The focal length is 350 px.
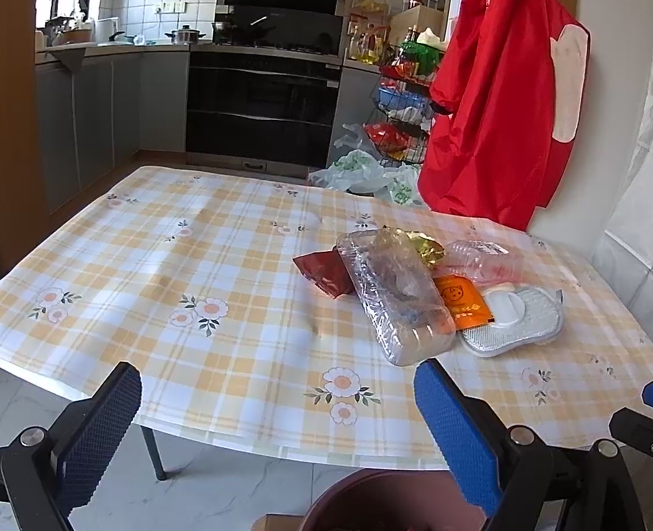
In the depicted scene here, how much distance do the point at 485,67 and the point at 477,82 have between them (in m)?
0.04

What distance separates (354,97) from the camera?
1860 millimetres

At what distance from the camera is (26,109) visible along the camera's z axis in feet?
2.48

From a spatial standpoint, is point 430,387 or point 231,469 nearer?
point 430,387

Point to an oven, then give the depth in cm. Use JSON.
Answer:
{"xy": [266, 110], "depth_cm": 191.3}

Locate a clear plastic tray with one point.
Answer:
[392,300]

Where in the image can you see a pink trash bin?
[335, 503]

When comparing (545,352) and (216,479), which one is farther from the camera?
(216,479)

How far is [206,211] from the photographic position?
57.9 centimetres

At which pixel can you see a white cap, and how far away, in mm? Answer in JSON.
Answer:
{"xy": [505, 307], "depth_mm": 426}

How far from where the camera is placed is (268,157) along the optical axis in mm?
2083

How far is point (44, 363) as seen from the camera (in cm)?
25.8

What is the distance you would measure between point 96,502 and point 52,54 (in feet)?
4.88

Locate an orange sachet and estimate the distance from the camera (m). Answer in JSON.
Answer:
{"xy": [463, 303], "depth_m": 0.454}

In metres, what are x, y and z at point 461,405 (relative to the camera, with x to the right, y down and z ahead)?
(0.039, 0.039, 0.089)

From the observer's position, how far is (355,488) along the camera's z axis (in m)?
0.37

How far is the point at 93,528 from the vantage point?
0.44m

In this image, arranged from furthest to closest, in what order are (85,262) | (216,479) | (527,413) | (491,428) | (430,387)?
(216,479) → (85,262) → (527,413) → (430,387) → (491,428)

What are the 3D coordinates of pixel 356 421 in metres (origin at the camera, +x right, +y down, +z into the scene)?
(0.032, 0.144, 0.305)

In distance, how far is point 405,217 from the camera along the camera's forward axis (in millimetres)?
718

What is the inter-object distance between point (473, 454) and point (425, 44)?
1.51 meters

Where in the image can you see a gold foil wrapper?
(418, 246)

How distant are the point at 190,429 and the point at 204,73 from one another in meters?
2.04
